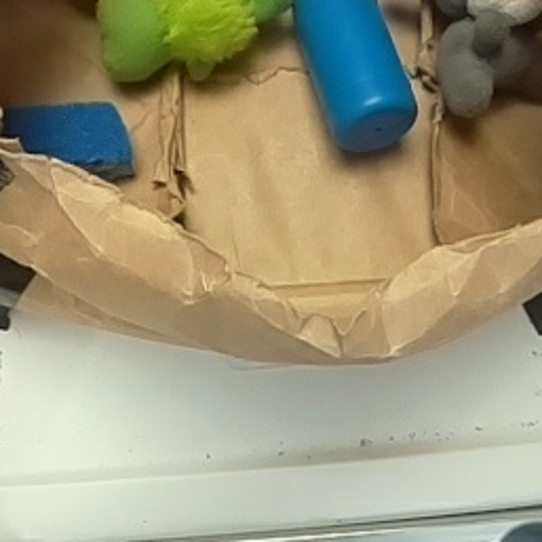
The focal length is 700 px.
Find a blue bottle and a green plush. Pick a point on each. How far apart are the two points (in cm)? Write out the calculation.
Blue bottle: at (346, 26), depth ≈ 26.2 cm
Green plush: at (186, 17), depth ≈ 25.9 cm
Difference across the image ≈ 6.1 cm
Depth difference = 26.2 - 25.9 = 0.3 cm
Distance = sqrt(difference across the image^2 + depth difference^2) = sqrt(6.1^2 + 0.3^2) = 6.1 cm
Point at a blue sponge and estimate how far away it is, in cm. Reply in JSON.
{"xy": [74, 140], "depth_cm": 27.0}
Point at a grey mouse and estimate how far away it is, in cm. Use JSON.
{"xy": [492, 26], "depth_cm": 25.0}
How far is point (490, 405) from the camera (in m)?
0.278
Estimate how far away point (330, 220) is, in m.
0.283
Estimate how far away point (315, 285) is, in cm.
28.1
